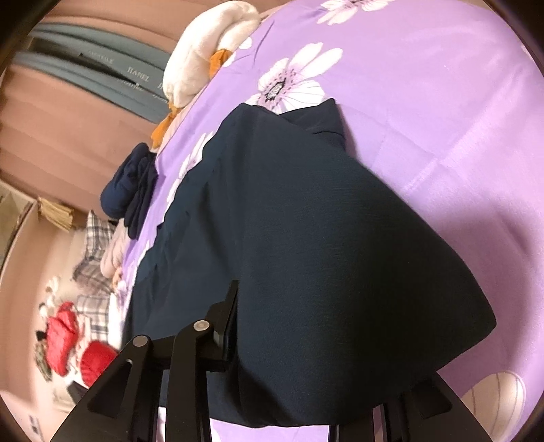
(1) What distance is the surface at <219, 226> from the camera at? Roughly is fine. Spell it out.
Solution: Two hundred seven millimetres.
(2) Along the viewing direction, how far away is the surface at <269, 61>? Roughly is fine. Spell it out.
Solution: Three hundred fifty-five millimetres.
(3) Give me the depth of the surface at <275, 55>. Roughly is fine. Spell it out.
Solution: Three hundred forty-three millimetres.
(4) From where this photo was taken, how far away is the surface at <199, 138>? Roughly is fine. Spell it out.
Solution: Five hundred five millimetres.
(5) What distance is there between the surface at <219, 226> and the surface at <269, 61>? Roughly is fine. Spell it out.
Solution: Four hundred nine millimetres.
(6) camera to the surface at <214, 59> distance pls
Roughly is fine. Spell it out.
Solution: Four hundred seventy-seven millimetres.
